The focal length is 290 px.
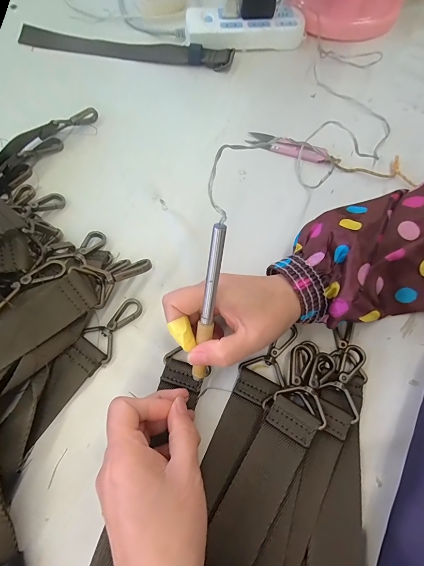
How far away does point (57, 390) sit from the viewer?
253 mm

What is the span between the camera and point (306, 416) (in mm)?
219

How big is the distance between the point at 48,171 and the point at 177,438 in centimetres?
33.1

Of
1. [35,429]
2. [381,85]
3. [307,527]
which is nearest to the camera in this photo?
[307,527]

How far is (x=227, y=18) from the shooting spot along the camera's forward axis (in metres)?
0.45

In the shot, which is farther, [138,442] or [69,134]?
[69,134]

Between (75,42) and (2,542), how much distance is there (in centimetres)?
62.2

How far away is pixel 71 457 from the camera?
23.3 centimetres

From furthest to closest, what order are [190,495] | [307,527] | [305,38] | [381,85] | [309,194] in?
[305,38] > [381,85] > [309,194] > [307,527] > [190,495]

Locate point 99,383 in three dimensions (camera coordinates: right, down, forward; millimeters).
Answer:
(-99, 88, 256)

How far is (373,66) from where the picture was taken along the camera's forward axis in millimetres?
430

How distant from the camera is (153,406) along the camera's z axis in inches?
8.28

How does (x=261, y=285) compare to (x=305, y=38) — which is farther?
(x=305, y=38)

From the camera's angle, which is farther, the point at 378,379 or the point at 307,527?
the point at 378,379

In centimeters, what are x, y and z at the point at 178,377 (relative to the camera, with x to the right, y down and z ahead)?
(-2.9, 8.2, 25.2)

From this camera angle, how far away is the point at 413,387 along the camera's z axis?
0.25m

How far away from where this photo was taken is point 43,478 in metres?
0.23

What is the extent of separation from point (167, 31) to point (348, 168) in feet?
1.23

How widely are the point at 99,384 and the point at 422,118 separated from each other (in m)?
0.51

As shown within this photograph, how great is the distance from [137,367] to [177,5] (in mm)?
611

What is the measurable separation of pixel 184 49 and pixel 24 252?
40.3cm

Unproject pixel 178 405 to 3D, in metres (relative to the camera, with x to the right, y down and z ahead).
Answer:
(-0.025, 0.092, 0.219)

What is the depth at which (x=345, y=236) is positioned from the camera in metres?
0.23
